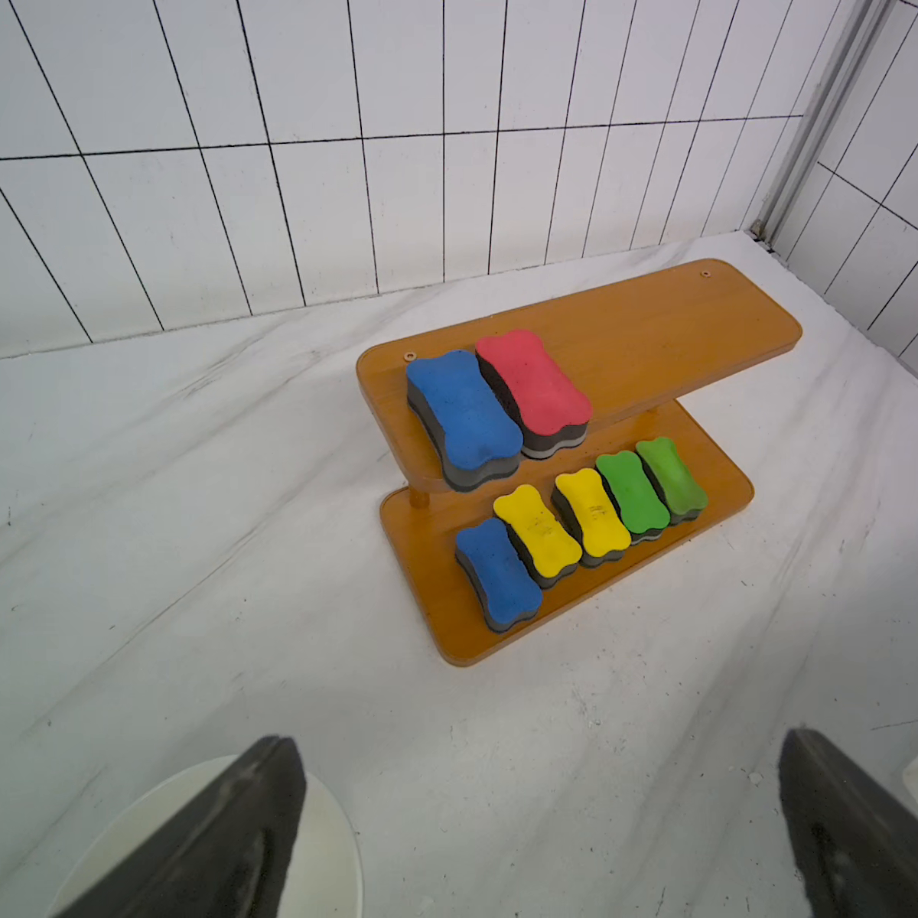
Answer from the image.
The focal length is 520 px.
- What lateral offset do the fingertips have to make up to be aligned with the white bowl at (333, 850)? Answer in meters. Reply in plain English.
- Seen from the wrist camera, the white bowl at (333, 850) is offset from the fingertips by 0.086 metres left.
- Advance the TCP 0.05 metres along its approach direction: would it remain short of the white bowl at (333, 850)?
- yep
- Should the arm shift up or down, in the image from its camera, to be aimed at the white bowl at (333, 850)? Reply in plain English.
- In the wrist camera image, pointing straight at the white bowl at (333, 850) requires the gripper to move down.
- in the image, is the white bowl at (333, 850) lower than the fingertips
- Yep.
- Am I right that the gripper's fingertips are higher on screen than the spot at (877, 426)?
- Nope.
